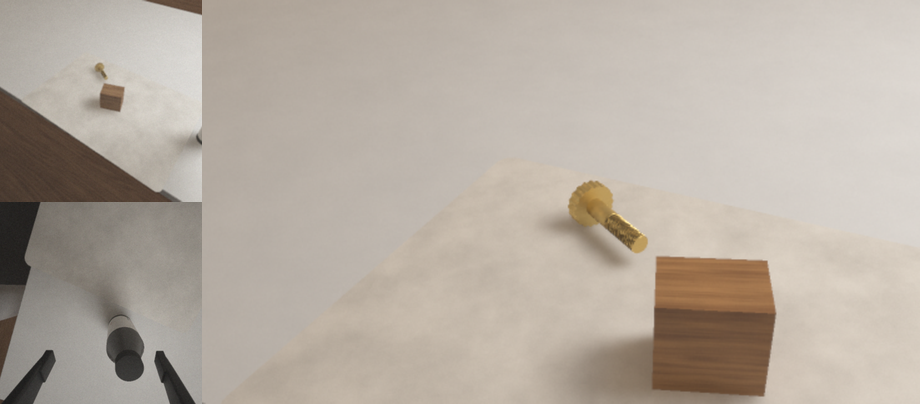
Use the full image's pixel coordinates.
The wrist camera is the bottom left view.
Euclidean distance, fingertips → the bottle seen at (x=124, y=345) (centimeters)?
approximately 2.8cm

